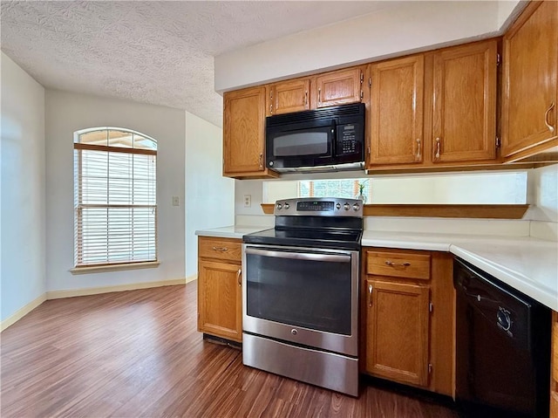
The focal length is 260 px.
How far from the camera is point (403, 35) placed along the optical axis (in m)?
1.67

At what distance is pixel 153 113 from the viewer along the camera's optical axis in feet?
11.3

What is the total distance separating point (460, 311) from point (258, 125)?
5.96ft

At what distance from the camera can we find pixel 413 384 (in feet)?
4.88

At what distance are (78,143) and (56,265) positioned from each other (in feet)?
4.80

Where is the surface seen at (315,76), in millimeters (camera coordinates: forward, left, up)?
(1949, -271, 993)

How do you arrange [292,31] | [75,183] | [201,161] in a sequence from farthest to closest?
[201,161]
[75,183]
[292,31]

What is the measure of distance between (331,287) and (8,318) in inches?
115

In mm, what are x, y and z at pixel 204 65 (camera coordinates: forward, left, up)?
(2406, 689, 1330)

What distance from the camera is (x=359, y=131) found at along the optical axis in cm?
180

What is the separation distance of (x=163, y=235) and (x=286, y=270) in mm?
2451

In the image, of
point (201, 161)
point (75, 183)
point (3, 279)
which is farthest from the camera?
point (201, 161)

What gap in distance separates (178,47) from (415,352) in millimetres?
2736

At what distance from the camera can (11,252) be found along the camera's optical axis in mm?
2408

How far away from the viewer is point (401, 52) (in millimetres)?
1692

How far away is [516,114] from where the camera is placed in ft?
4.56

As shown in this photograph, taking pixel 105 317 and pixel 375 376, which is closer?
pixel 375 376

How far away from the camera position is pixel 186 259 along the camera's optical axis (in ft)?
12.1

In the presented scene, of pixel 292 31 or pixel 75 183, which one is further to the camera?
pixel 75 183

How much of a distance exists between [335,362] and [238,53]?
237 centimetres

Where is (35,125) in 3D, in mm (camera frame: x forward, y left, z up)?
(2775, 2599, 893)

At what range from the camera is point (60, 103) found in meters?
3.03

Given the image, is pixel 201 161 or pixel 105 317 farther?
pixel 201 161
